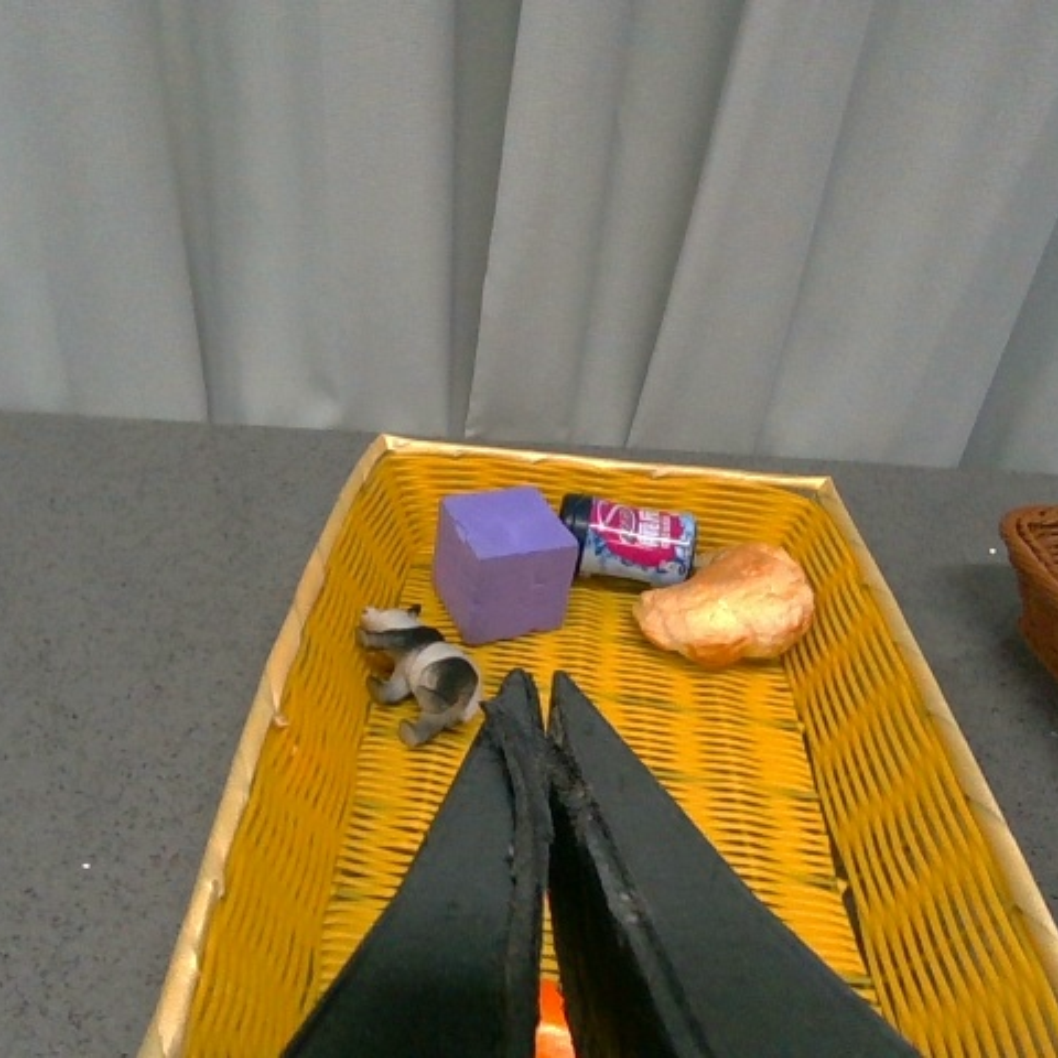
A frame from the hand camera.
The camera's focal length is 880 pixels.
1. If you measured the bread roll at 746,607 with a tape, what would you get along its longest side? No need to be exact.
Roughly 84 mm
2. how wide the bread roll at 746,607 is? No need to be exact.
Roughly 54 mm
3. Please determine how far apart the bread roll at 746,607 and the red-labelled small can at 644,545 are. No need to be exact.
Roughly 73 mm
